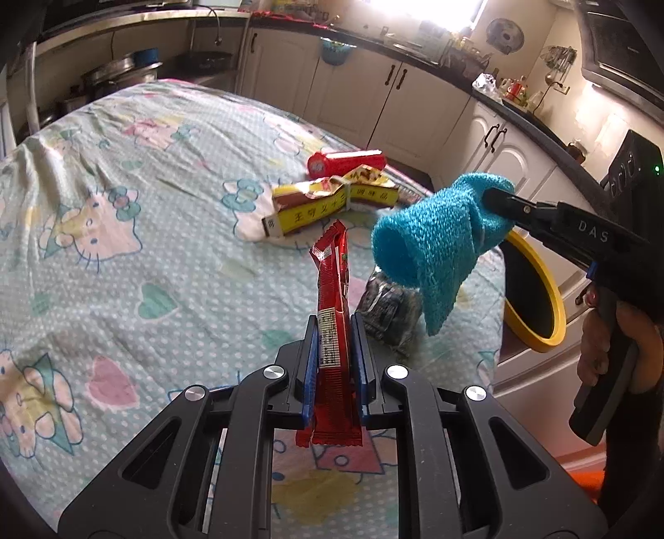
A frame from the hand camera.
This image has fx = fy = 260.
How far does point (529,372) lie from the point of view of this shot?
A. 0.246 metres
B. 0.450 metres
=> B.
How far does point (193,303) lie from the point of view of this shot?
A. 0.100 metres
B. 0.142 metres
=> B.
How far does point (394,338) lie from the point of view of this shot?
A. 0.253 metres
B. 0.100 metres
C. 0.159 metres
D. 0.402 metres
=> C.
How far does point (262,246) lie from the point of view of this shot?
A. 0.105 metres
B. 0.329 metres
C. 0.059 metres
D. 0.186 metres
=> D.
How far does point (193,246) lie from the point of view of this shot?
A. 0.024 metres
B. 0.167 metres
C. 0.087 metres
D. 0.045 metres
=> B.
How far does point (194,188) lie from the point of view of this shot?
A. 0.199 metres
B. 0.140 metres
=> A.
